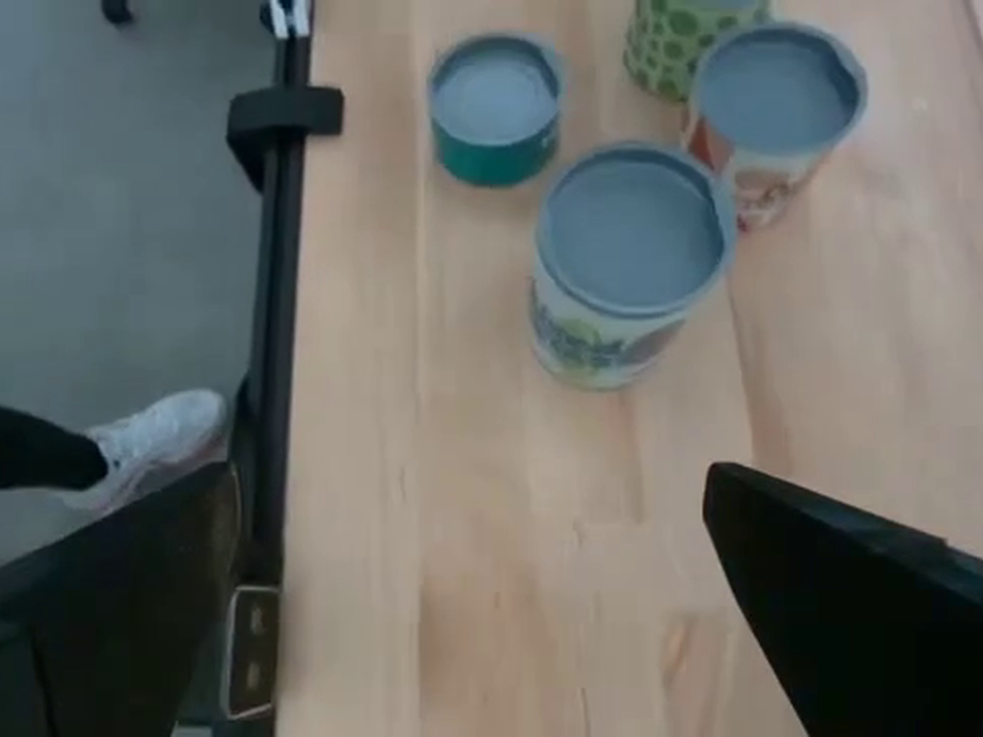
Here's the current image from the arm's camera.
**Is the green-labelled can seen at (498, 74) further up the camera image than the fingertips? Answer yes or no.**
Yes.

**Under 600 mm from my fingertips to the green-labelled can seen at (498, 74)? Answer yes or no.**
Yes.

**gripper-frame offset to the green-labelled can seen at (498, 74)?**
Right by 25 mm, then up by 77 mm, then forward by 243 mm.

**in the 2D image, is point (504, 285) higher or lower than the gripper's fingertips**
Higher.

